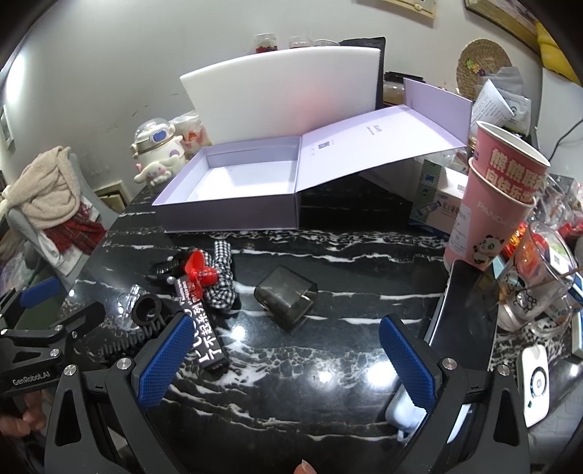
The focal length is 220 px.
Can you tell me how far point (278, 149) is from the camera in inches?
17.11

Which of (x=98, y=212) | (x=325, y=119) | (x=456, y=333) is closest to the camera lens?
(x=456, y=333)

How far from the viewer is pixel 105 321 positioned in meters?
0.224

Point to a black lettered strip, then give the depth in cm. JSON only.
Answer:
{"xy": [200, 330], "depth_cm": 19.5}

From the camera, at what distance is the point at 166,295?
0.250 meters

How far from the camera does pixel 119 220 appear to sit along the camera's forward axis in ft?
1.290

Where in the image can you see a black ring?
[147, 310]

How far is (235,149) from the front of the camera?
1.444ft

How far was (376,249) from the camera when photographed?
267mm

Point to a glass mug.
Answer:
(536, 276)

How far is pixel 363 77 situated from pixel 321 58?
0.083 meters

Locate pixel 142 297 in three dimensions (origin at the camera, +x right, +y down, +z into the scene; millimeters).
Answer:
(-165, 55, 214)

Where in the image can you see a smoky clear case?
(286, 297)

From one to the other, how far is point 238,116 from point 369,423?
49.3 centimetres

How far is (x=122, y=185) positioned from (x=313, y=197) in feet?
3.184

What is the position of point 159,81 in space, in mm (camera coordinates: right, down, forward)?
(-425, -557, 500)

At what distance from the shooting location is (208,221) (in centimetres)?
31.0

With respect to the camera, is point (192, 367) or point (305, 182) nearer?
point (192, 367)

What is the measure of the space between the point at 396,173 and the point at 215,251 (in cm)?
29.6

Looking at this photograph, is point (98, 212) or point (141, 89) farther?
point (98, 212)

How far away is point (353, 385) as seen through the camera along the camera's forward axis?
16.3 cm

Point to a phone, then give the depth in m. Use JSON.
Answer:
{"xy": [463, 310], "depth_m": 0.155}

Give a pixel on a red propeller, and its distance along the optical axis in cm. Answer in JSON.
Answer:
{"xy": [198, 272], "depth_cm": 20.7}
